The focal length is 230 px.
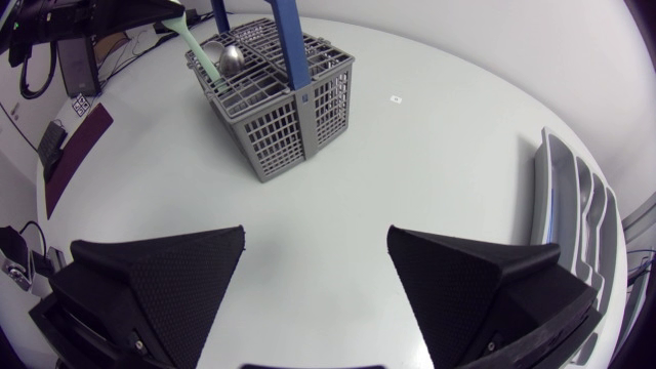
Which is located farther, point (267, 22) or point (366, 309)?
point (267, 22)

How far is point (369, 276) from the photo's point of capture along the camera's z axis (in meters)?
0.223

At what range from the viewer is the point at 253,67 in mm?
229

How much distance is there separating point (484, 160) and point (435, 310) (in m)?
0.315

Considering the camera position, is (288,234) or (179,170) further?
(179,170)

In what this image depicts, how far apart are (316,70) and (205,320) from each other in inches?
9.05

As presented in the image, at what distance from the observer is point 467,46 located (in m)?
0.423

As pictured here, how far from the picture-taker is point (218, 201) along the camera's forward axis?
280 mm

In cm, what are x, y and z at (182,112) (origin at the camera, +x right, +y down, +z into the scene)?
(-26.3, -11.7, 38.6)

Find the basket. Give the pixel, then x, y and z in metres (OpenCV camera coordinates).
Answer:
[292, 97], at (-0.024, -0.069, 0.206)

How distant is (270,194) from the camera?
0.281m

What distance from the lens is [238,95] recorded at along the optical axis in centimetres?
20.5

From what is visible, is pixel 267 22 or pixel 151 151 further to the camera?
pixel 151 151

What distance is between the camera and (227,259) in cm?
8.1

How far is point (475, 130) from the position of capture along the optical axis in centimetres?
31.9

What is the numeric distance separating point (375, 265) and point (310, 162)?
0.500 feet

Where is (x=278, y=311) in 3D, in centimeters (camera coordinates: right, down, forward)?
(-4.2, 14.3, 20.8)

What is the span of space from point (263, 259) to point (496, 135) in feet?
1.327
